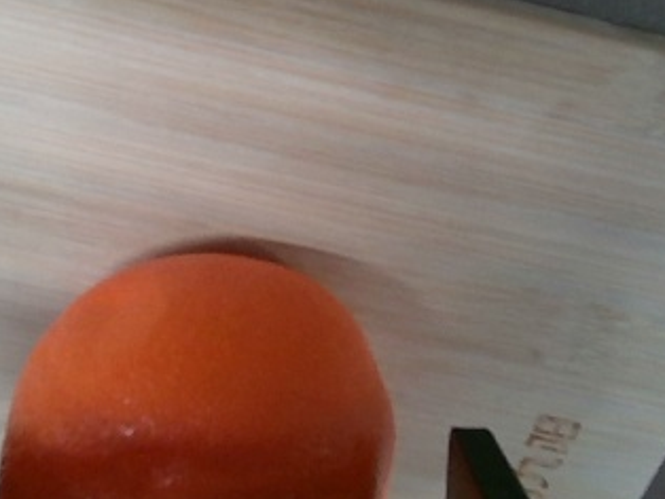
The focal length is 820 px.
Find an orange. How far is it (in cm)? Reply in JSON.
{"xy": [198, 447], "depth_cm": 12.8}
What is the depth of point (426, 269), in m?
0.170
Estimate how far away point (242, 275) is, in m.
0.152
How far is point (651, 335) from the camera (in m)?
0.173
